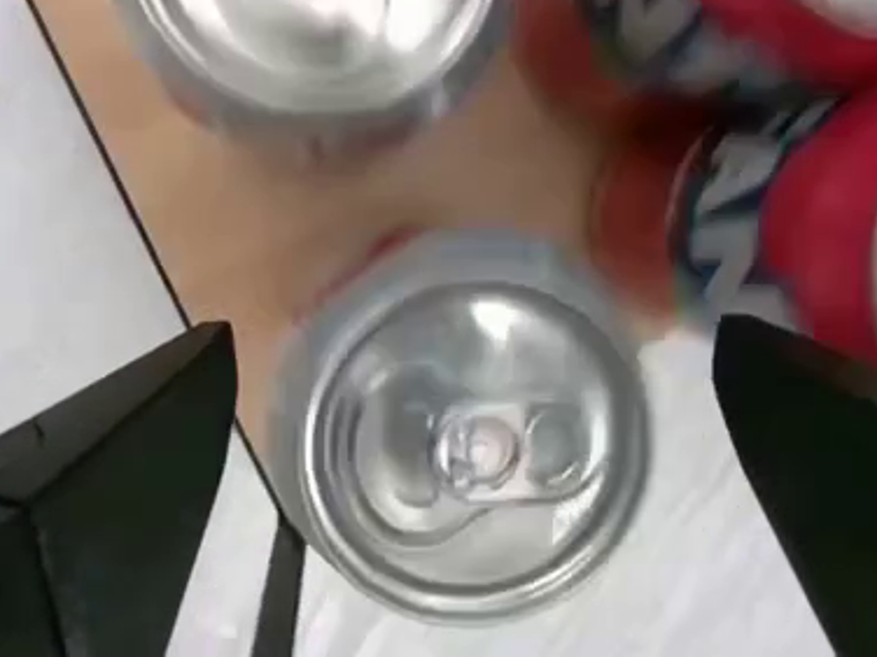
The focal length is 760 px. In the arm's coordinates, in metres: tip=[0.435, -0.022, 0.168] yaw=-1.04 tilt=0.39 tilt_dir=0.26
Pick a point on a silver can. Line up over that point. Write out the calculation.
Silver can: at (472, 429)
Spot straight below the gripper: (470, 368)
Offset right in the picture ≈ -0.003 m
Offset up in the picture ≈ -0.005 m
Picture right, in the arm's axes = (cos(yaw), sin(yaw)) = (cos(-1.04), sin(-1.04)) = (0.506, -0.862)
Picture up, in the arm's axes = (-sin(yaw), cos(yaw)) = (0.862, 0.506)
Move = offset right × picture right + offset up × picture up = -0.003 × (0.506, -0.862) + (-0.005) × (0.862, 0.506) = (-0.006, 0.000) m
Target = tip + move = (0.435, -0.022) + (-0.006, 0.000) = (0.429, -0.022) m
Length of the move = √((-0.006)² + 0.000²) = 0.006 m
Lined up before the move (within 0.02 m)? 0.006 < 0.02, so yes
